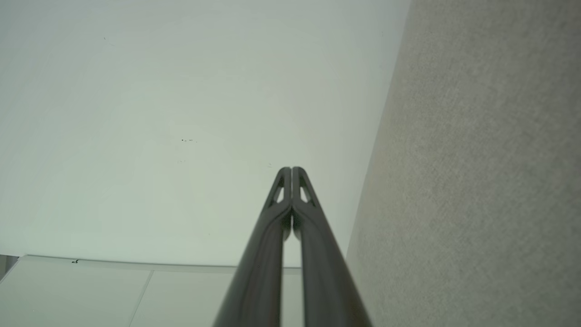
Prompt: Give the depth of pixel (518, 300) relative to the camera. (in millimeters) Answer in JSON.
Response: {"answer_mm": 133}

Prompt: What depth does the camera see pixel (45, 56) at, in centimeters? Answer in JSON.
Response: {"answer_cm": 53.3}

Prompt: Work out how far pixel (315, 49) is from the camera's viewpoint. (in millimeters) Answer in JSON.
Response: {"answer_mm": 522}

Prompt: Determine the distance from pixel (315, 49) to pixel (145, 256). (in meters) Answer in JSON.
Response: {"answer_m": 1.033}

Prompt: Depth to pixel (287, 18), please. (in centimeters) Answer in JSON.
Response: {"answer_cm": 49.1}

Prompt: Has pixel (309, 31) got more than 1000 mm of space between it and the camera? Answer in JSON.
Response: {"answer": false}

